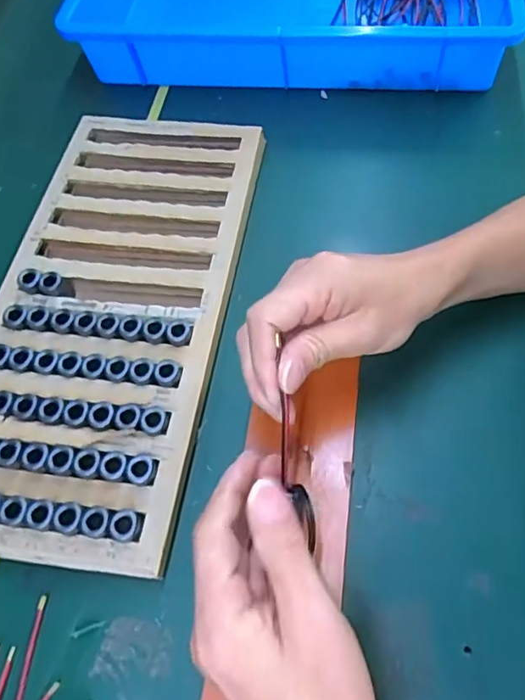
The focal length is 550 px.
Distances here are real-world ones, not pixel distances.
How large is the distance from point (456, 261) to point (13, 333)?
31.7cm

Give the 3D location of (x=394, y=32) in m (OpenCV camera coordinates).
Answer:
(0.113, -0.273, 0.426)

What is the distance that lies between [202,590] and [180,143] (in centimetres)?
35.5

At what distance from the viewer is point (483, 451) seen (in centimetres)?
39.3

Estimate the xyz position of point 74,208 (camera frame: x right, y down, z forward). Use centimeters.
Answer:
(-15.6, -12.1, 45.8)

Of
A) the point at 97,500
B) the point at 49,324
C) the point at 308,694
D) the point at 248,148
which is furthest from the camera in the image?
the point at 248,148

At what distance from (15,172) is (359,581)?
45.0cm

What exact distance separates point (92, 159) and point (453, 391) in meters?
0.358

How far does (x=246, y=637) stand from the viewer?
271 mm

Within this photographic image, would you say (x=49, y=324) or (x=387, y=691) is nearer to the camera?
(x=387, y=691)

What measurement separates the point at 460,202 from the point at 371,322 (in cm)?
25.6

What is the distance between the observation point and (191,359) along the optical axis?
0.403 m

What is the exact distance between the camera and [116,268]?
0.435m

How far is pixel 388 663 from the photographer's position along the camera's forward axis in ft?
1.118

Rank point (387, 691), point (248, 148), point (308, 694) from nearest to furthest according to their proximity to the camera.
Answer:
point (308, 694), point (387, 691), point (248, 148)

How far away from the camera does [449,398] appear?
0.408 metres

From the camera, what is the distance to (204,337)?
16.14 inches

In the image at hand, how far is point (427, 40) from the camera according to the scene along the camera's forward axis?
0.423 metres

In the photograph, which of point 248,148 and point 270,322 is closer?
point 270,322

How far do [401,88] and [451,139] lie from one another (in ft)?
0.238

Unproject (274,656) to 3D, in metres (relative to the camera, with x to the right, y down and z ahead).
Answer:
(0.007, 0.128, 0.268)

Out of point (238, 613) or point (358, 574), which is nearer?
point (238, 613)

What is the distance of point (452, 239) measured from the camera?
0.347m
